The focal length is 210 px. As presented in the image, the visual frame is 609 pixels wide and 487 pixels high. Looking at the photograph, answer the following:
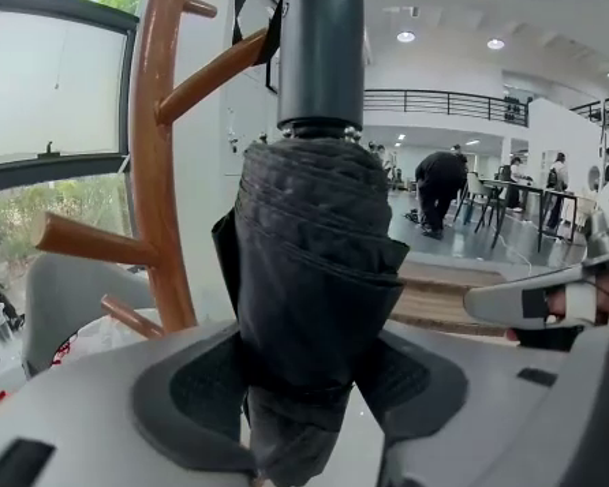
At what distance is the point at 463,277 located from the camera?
59.69 inches

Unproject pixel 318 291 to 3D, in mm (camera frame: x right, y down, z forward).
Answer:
(5, 16, 70)

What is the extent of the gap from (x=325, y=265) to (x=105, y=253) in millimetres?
122

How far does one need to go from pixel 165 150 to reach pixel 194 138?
774 mm

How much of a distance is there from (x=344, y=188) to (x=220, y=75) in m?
0.118

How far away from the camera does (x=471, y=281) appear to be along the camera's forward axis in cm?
144.8

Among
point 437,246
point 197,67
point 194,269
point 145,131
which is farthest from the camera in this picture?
point 437,246

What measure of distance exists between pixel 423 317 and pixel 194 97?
5.180 ft

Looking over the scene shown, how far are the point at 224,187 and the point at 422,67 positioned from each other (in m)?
6.896

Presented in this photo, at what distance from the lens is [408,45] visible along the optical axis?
3970 mm

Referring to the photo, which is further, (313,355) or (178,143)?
(178,143)

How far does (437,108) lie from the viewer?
184.00 inches

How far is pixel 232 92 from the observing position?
0.661 m

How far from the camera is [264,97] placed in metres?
0.848

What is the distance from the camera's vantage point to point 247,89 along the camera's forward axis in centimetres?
73.2

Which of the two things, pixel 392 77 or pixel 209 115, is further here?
pixel 392 77

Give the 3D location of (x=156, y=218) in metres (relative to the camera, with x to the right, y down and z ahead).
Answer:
(-0.106, -0.016, 0.128)

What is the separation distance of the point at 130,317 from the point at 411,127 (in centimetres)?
696.1

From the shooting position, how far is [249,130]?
2.657 feet

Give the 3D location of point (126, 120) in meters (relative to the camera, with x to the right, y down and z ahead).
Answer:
(-0.984, -0.655, 0.791)

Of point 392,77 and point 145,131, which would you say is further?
point 392,77

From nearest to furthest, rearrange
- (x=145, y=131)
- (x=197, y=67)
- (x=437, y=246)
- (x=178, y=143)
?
1. (x=145, y=131)
2. (x=197, y=67)
3. (x=178, y=143)
4. (x=437, y=246)

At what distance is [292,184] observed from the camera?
0.216 ft
